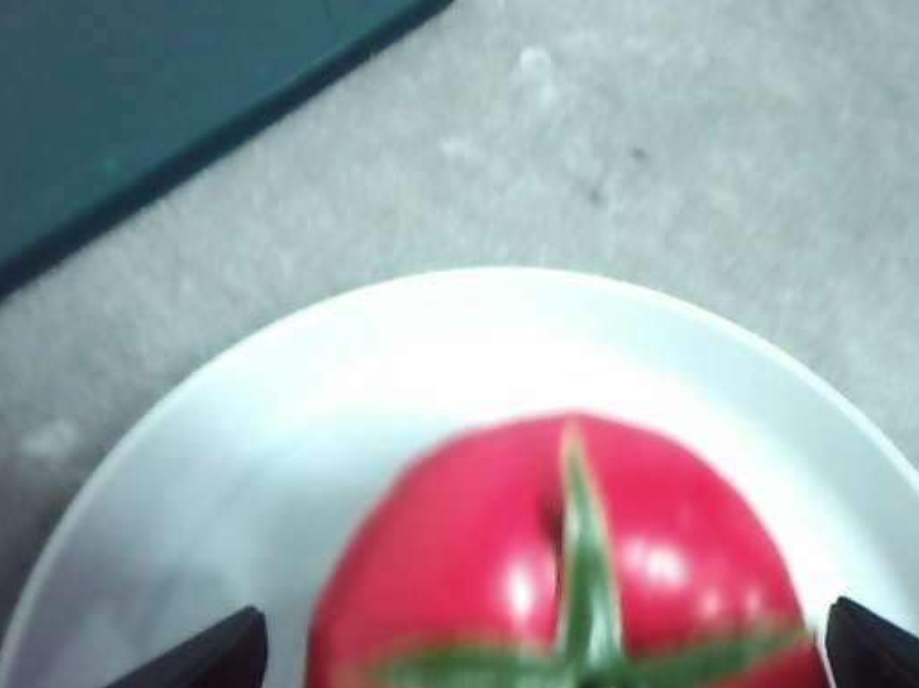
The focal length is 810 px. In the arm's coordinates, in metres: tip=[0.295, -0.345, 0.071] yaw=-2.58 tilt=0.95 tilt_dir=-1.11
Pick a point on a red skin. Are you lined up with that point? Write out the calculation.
Red skin: pixel (497, 594)
Where the gripper would land if lowered straight down: (556, 624)
Error right in the image ≈ -0.010 m
Error up in the image ≈ -0.005 m, ignoring height (the point only appears above the landing spot because of the viewpoint)
Image right, in the arm's axes = (cos(yaw), sin(yaw)) = (cos(-2.58), sin(-2.58)) = (-0.846, -0.533)
Image up, in the arm's axes = (-sin(yaw), cos(yaw)) = (0.533, -0.846)
Move = error right · image right + error up · image up = -0.010 · (-0.846, -0.533) + (-0.005) · (0.533, -0.846) = (0.006, 0.010) m
New position = tip + move = (0.295, -0.345) + (0.006, 0.010) = (0.301, -0.335) m
Length of the move = √(0.006² + 0.010²) = 0.012 m
Lined up (within 0.02 m)? 0.012 < 0.02, so yes
